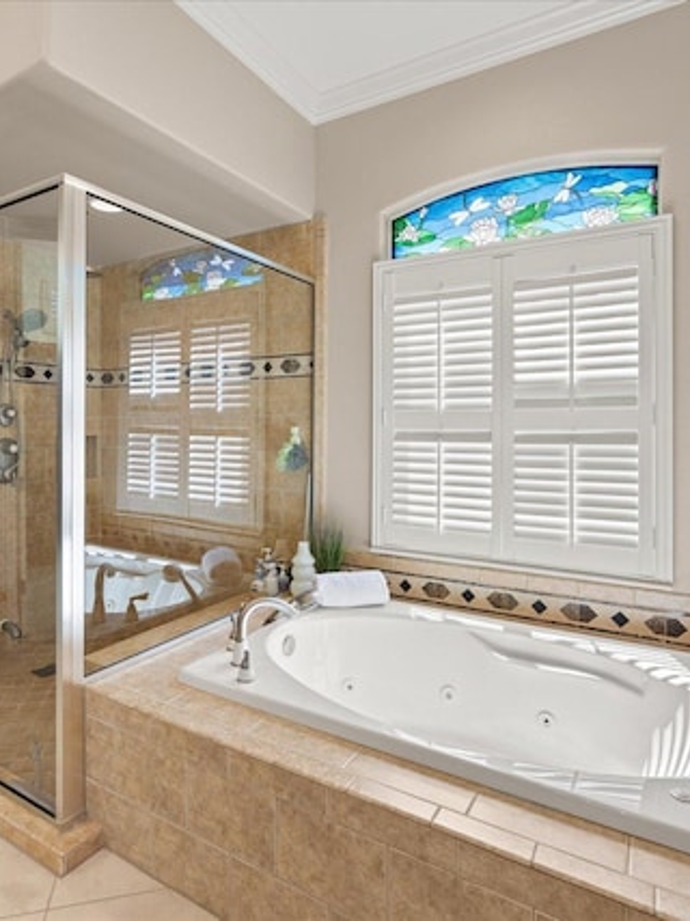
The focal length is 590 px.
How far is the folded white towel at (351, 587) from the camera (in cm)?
243.4
